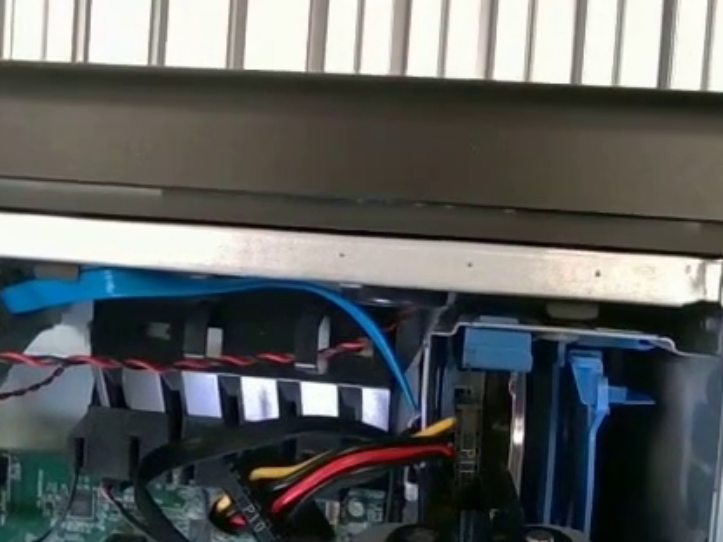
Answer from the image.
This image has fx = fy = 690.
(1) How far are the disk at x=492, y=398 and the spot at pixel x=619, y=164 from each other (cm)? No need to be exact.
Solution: 6
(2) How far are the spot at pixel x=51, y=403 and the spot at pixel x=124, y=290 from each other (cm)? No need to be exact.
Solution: 20
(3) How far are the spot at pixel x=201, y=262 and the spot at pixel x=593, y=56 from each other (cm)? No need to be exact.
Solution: 23
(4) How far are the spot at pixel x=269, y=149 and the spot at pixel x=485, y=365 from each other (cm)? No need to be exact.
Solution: 7
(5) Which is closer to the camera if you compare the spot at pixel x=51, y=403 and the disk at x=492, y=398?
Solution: disk at x=492, y=398
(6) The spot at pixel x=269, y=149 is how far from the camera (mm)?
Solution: 156
